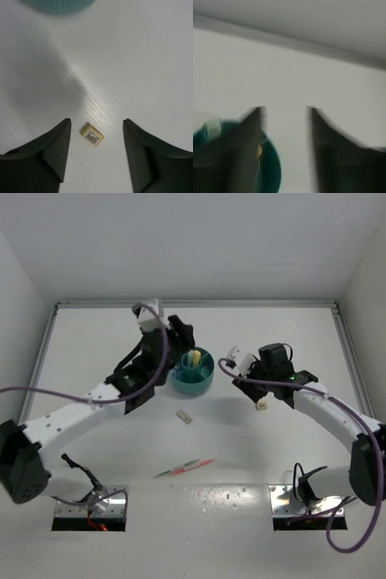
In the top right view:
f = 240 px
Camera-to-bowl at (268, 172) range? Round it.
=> 37 centimeters
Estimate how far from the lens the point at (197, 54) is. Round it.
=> 49 centimeters
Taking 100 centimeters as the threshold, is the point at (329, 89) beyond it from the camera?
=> no
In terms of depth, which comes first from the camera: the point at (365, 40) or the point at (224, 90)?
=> the point at (224, 90)
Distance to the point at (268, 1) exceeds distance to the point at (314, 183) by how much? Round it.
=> 13 centimeters
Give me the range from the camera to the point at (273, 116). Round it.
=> 50 centimeters
